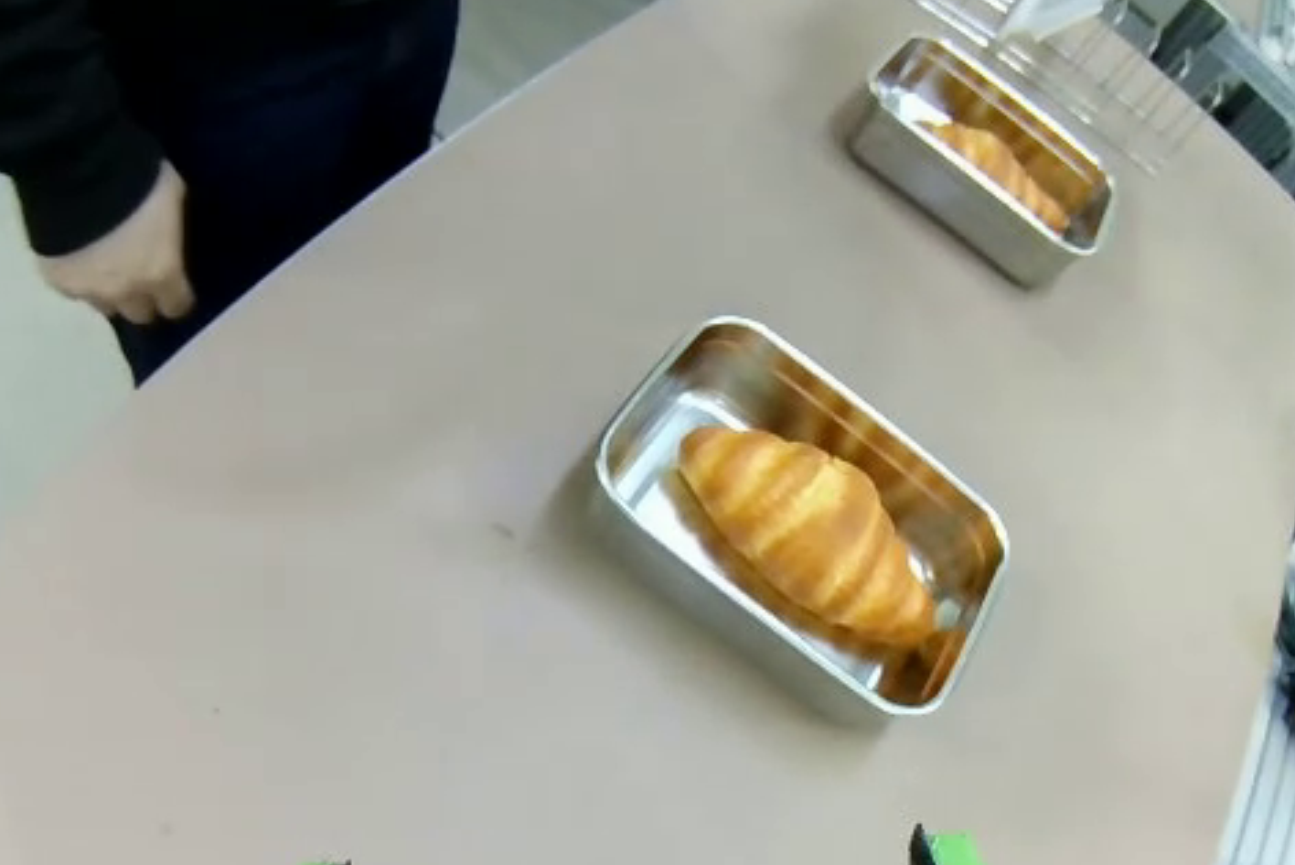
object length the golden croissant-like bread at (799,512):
4.9 inches
